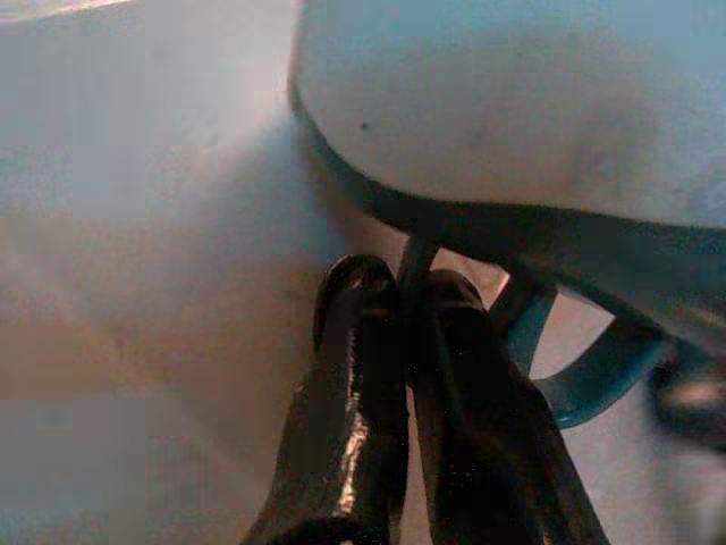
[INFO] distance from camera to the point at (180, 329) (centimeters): 8.0
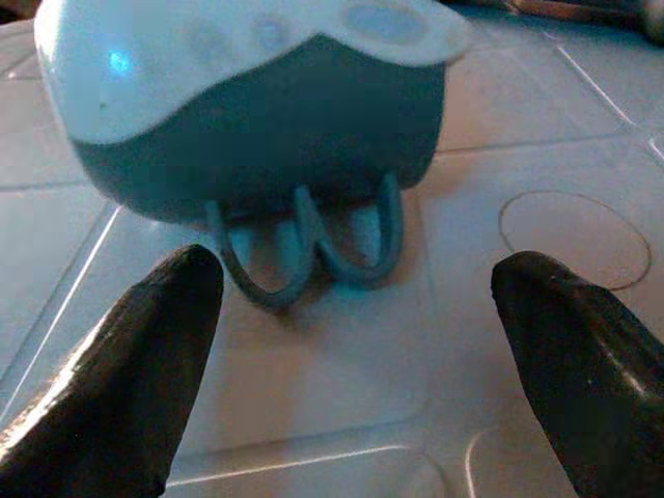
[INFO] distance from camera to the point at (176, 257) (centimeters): 8.7
